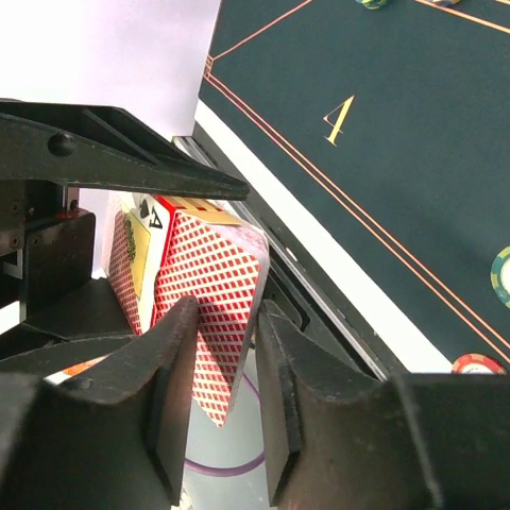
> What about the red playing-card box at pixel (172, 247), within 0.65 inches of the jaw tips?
No
